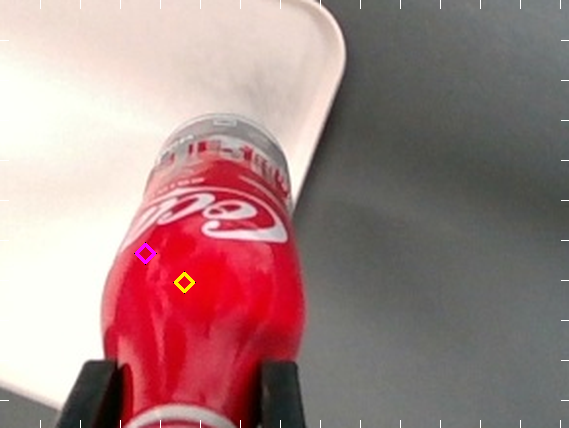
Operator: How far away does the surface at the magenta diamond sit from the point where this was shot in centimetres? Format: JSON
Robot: {"value_cm": 15.7}
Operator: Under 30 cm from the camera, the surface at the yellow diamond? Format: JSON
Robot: {"value": true}
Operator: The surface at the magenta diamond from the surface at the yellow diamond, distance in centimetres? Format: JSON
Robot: {"value_cm": 1.5}
